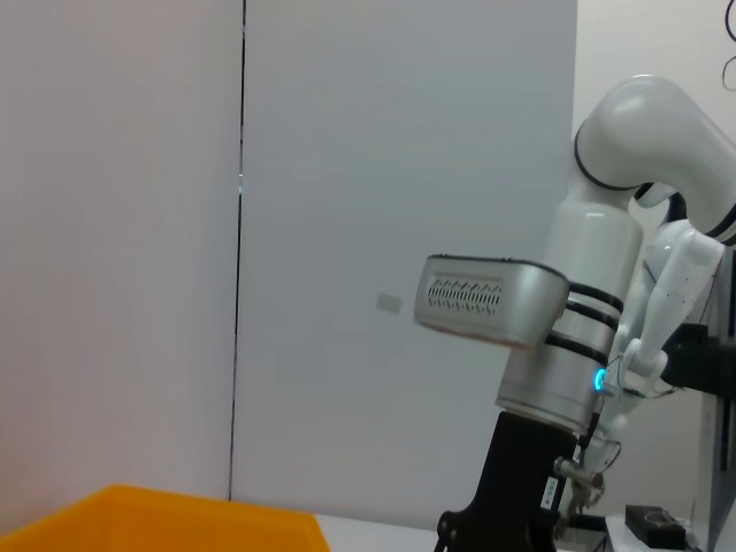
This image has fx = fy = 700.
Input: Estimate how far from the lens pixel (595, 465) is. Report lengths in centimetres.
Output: Its depth is about 193.9 centimeters.
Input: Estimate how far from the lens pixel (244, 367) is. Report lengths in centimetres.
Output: Its depth is about 90.2 centimeters.
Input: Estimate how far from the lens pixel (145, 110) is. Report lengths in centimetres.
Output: Its depth is about 70.1 centimeters.
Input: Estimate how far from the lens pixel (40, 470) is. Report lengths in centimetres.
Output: Its depth is about 57.8 centimeters.
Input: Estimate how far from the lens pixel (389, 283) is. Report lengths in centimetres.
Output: Its depth is about 85.3 centimeters.
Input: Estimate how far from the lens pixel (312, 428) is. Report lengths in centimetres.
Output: Its depth is about 88.1 centimeters.
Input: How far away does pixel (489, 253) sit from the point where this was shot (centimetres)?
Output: About 82.4 centimeters.
